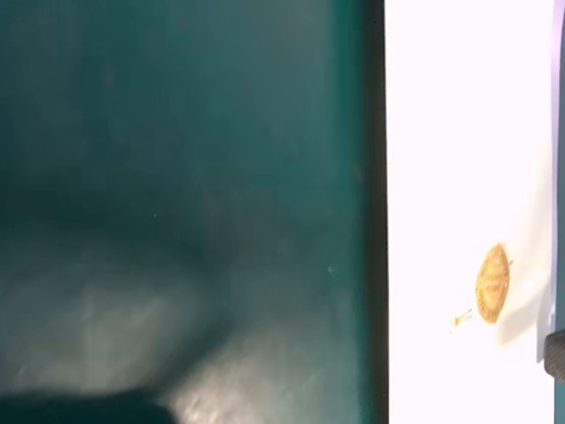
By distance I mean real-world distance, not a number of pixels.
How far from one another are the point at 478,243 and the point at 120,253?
0.364 feet

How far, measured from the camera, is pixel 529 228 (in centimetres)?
18.2

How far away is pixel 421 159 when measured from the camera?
0.133 meters

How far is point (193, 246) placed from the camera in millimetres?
99

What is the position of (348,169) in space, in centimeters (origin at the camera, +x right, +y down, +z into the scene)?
(1.6, -0.9, 12.1)

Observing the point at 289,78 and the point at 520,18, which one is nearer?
the point at 289,78

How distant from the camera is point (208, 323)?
103 mm

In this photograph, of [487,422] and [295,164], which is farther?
[487,422]

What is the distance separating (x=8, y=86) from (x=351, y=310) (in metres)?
0.082

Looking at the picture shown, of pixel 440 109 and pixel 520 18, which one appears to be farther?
pixel 520 18

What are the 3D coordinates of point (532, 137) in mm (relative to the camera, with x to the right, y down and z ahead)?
(93, -25, 176)

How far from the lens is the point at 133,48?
88 millimetres

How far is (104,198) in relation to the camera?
89 millimetres

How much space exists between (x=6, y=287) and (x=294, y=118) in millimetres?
56

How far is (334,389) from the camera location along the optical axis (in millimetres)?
126

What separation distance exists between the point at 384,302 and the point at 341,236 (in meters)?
0.025

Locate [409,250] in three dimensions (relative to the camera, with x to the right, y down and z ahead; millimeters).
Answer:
(34, 10, 134)

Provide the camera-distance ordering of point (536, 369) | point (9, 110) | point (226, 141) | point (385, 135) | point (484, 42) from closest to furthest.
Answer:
point (9, 110) < point (226, 141) < point (385, 135) < point (484, 42) < point (536, 369)

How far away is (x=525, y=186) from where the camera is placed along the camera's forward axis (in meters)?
0.176

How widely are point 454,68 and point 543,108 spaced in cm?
6.4

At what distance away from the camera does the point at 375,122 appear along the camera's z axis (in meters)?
0.125

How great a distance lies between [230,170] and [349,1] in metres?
0.047

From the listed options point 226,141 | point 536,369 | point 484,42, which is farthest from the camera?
point 536,369
